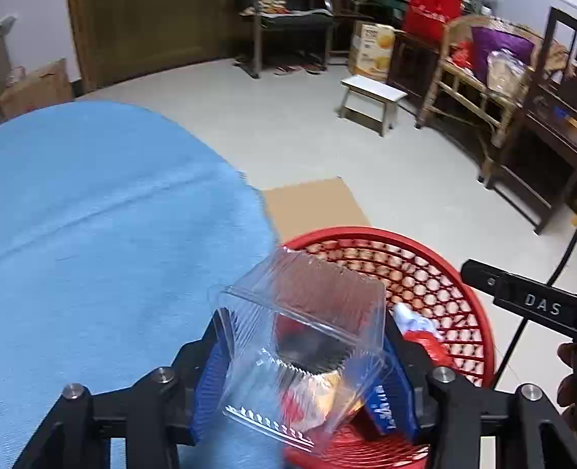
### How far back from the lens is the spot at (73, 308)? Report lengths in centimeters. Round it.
19 centimeters, roughly.

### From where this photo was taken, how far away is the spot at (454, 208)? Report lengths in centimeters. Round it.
119 centimeters, roughly.

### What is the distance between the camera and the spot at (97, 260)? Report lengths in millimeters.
Maybe 215 millimeters.

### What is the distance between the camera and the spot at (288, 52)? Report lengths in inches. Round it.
The camera is 91 inches from the spot at (288, 52).

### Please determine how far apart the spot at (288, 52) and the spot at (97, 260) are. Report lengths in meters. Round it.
Just about 2.62 meters.

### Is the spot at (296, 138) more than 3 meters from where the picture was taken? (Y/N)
N.

